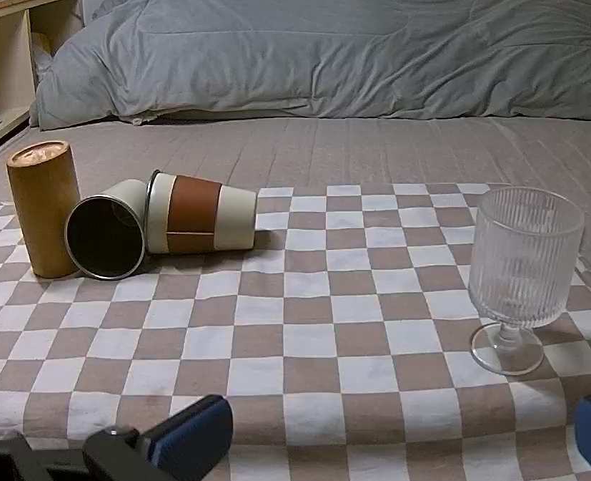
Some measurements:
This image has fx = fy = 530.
Q: Give me the depth of the spot at pixel column 241, row 305. (in cm) Roughly is fine. Just the number.
A: 45
Q: For the spot at pixel column 416, row 259 and the spot at pixel column 252, row 115, which is farther from the camera?
A: spot at pixel column 252, row 115
Q: What depth would a depth sensor at the camera report for the spot at pixel column 502, row 432 (cm)? Roughly is fine. Just the number.
A: 34
Q: How far off is the spot at pixel column 405, row 452 from whoever took this picture (cm)? Roughly is fine. Just the number.
A: 34
Q: Of the spot at pixel column 448, row 261 and the spot at pixel column 79, row 34, which has the smaller depth?
A: spot at pixel column 448, row 261
Q: Please compute the straight-line distance between the spot at pixel column 79, row 34 and the spot at pixel column 241, row 305. (in cm) Roughly is fine. Just the number.
A: 104
